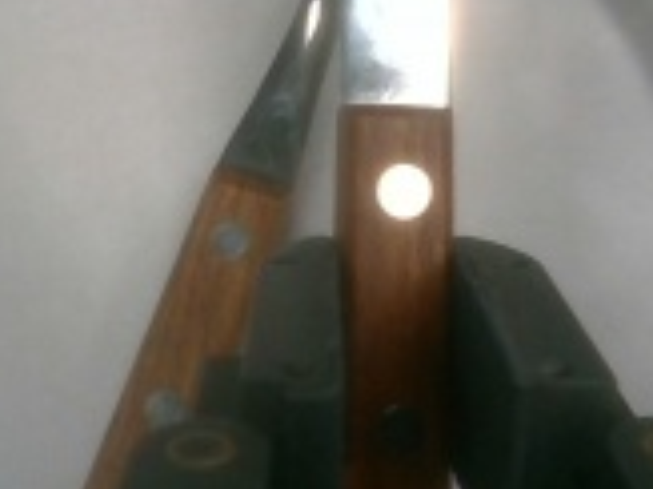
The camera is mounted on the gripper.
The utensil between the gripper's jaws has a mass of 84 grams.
Depth reading at the knife at [390, 266]? (in centimeters) Just the number.
8.4
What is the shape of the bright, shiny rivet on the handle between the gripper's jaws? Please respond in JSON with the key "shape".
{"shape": "circle"}
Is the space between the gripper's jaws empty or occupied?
The space between the jaws is occupied by a handle.
Which is at a greater distance from the camera, the spot at [222, 266] or the spot at pixel [398, 78]?
spot at [222, 266]
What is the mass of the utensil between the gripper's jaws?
84 grams.
Let me know the depth of the spot at pixel [394, 310]. (in centimeters) Just the number.
8.4
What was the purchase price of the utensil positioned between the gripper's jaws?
Cannot be determined from the photo.
